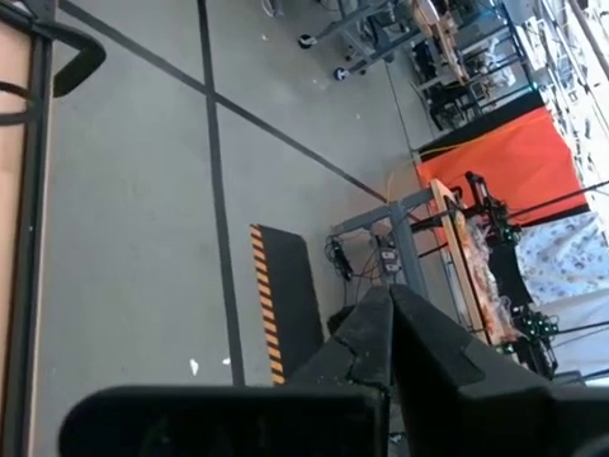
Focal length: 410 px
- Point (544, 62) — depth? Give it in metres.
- Roughly 4.044 metres.
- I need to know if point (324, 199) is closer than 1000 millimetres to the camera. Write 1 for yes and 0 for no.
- 0
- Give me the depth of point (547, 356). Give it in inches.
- Estimated at 95.0 inches.
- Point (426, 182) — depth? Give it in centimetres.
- It's about 492.1 centimetres away.
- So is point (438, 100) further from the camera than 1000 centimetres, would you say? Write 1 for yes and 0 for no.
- 0
